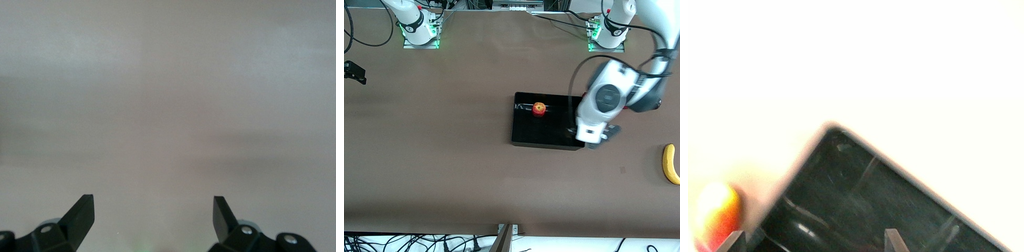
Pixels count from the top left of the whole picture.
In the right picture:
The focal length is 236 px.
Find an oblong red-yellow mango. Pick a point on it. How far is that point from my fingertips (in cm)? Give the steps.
Where the fingertips would meet: pixel (816, 234), depth: about 16.4 cm
Oblong red-yellow mango: pixel (718, 215), depth: about 33.3 cm
Forward = object depth - fingertip depth = 33.3 - 16.4 = 16.9 cm
Right of the fingertips: about -15.1 cm
Down from the fingertips: about 3.7 cm
Distance = sqrt(forward^2 + right^2 + down^2) = sqrt(16.9^2 + (-15.1)^2 + 3.7^2) = 23.0 cm
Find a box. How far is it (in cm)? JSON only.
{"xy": [878, 180], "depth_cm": 34.3}
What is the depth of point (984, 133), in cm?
31.4
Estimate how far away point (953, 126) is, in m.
0.318
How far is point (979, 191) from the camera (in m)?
0.330
